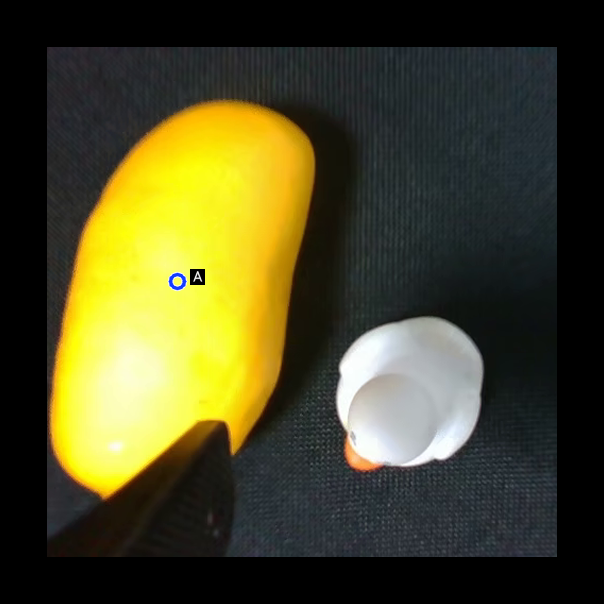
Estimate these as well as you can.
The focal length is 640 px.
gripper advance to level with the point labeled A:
55 millimeters.
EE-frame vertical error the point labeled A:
Up 16 millimeters.
